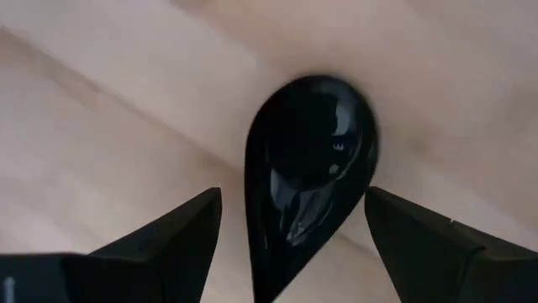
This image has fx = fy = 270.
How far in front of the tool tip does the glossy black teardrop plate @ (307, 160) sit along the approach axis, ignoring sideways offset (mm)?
9
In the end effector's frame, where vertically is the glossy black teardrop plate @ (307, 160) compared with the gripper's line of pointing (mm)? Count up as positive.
14
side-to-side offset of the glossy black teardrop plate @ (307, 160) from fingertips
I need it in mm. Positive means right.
5
